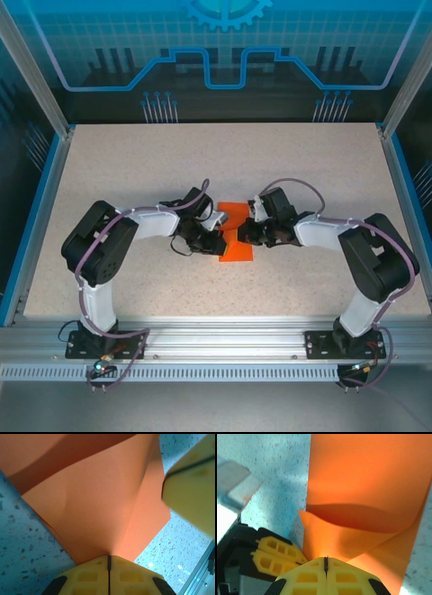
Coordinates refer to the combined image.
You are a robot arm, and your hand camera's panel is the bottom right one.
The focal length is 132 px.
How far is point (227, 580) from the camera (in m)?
0.101
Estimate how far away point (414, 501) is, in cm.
8.1
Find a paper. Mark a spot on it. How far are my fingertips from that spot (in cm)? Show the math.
Where the fingertips would meet: pixel (326, 564), depth ≈ 9.3 cm
Paper: pixel (361, 477), depth ≈ 10.2 cm
Ahead = object depth - fingertip depth = 10.2 - 9.3 = 0.9 cm
Right of the fingertips ≈ 2.7 cm
Down from the fingertips ≈ -6.4 cm
Straight-line distance = √(ahead² + right² + down²) = √(0.9² + 2.7² + (-6.4)²) = 7.0 cm
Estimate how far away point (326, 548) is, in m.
0.125
